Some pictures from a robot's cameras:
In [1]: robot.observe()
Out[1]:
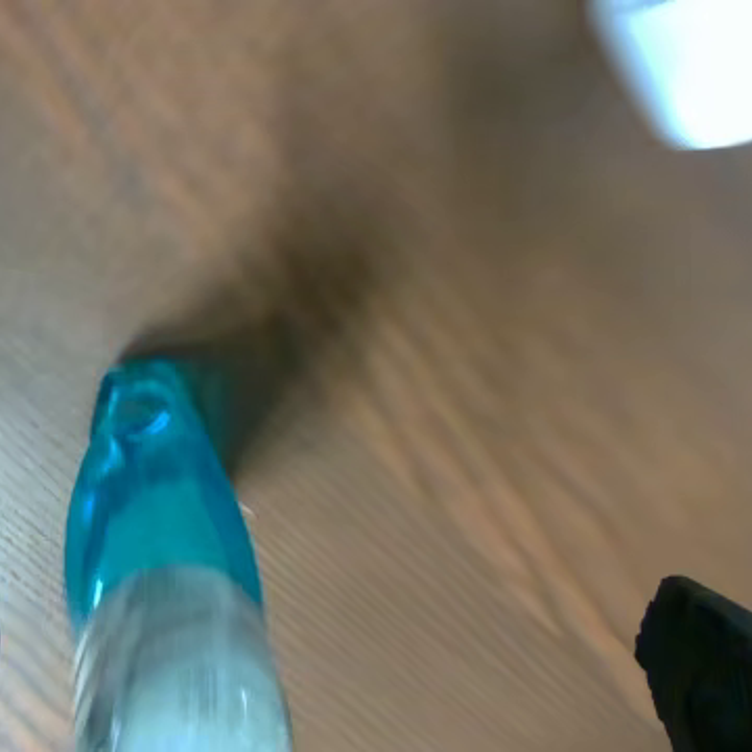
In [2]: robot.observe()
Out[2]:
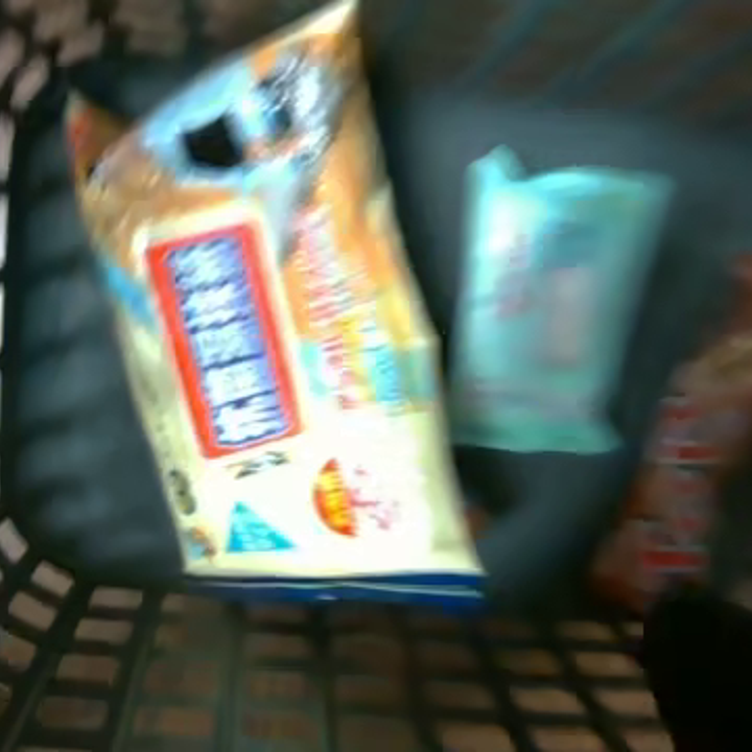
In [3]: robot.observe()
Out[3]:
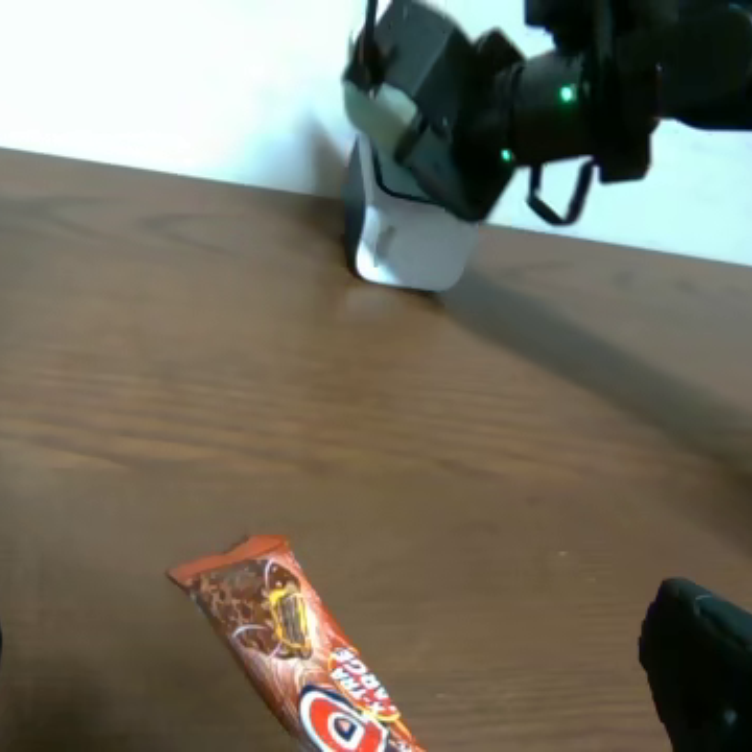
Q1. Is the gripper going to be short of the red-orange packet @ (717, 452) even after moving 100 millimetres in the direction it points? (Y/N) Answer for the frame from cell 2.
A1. Y

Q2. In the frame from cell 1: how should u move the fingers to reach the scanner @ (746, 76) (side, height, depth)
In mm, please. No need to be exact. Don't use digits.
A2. one hundred sixty-two millimetres to the right, then sixty-three millimetres up, then two hundred five millimetres forward

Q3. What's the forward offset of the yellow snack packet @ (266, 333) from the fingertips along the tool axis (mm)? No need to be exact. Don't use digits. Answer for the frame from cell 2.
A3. one hundred fifty-eight millimetres

